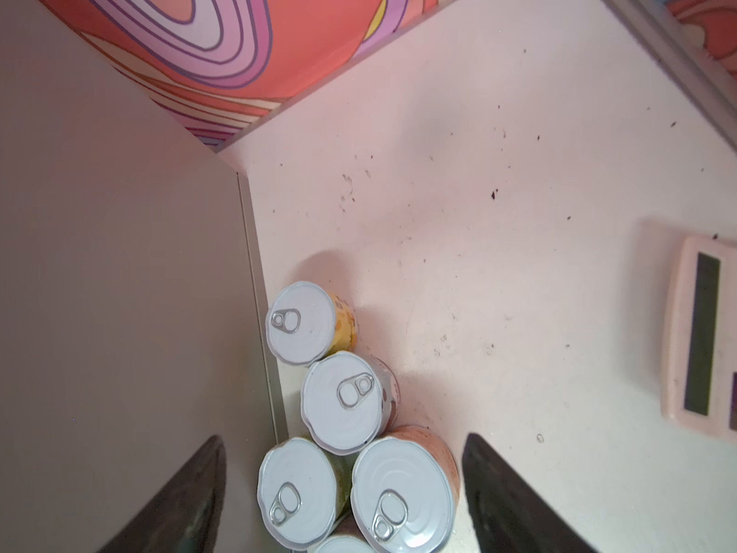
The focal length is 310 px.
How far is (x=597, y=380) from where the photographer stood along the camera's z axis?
0.261 metres

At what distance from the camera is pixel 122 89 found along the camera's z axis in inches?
10.55

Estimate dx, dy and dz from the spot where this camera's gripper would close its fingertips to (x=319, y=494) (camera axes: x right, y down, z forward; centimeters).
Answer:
(-2.9, 11.2, 15.0)

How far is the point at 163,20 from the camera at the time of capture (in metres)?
0.351

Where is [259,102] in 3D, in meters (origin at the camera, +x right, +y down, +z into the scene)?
(-0.173, -0.255, 0.470)

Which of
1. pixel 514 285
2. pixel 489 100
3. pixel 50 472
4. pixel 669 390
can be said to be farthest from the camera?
pixel 489 100

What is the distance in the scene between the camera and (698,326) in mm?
223

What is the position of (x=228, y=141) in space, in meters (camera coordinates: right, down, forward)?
(-0.237, -0.213, 0.499)

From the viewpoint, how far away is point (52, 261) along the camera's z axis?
0.556ft

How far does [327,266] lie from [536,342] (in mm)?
219

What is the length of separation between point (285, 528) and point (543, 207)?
345 millimetres

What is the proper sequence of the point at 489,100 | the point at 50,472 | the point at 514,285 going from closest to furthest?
the point at 50,472, the point at 514,285, the point at 489,100

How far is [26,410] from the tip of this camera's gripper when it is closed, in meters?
0.168

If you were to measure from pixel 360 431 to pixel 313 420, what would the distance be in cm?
4.2

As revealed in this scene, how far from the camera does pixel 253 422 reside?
290 millimetres

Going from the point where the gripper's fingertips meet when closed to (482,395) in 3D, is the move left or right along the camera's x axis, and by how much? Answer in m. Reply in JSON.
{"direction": "right", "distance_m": 0.108}

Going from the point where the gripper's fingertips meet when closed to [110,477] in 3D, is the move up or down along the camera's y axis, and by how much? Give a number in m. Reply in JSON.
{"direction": "down", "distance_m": 0.060}

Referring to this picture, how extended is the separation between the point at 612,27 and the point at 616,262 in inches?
8.90

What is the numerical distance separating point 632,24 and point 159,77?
1.795ft

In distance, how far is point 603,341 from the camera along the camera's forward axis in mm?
267

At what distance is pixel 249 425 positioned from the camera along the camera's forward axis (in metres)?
0.286

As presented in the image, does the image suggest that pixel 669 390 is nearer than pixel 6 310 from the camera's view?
No

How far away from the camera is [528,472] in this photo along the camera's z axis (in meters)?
0.259

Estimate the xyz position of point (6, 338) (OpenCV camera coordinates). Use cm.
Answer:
(-18.4, 3.0, 13.9)

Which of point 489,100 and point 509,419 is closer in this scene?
point 509,419

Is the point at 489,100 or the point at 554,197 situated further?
the point at 489,100

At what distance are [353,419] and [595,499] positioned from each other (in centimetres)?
18.3
